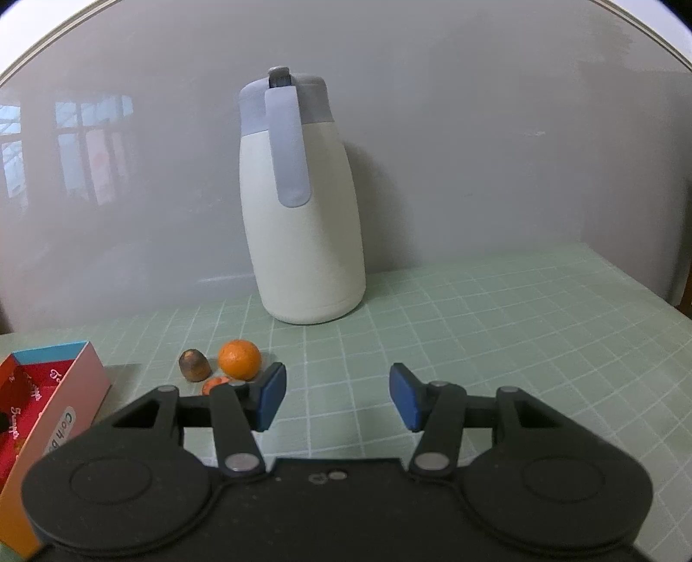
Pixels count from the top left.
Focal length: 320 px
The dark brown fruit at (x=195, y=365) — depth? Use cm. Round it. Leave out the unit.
28
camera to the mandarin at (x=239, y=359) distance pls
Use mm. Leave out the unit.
272
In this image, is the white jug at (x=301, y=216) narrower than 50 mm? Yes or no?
No
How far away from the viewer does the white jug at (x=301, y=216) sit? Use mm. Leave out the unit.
303
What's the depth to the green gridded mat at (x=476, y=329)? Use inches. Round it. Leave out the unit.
12
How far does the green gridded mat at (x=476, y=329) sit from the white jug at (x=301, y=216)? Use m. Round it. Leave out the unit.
0.21
